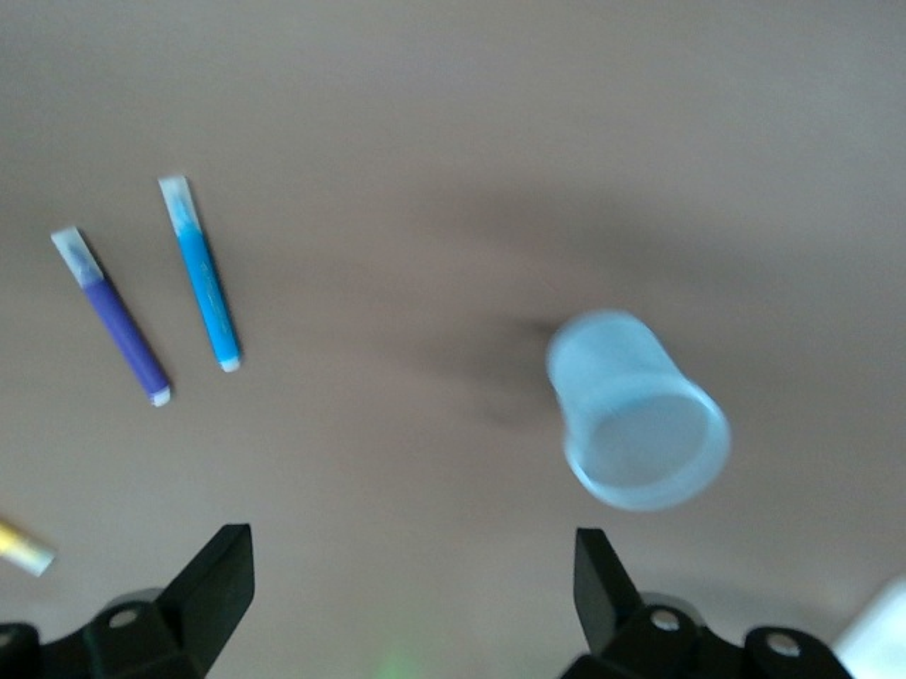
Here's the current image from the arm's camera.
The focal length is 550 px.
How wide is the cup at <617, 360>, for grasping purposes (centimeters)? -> I'd estimate 8.5 cm.
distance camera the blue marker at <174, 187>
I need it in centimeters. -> That's 33.5 cm.
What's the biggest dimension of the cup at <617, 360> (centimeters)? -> Maybe 13.4 cm.
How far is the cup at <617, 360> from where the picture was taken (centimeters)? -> Roughly 33.8 cm from the viewpoint.
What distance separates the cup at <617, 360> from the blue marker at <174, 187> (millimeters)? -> approx 293 mm
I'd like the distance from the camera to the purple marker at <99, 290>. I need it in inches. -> I'd say 14.2 in.
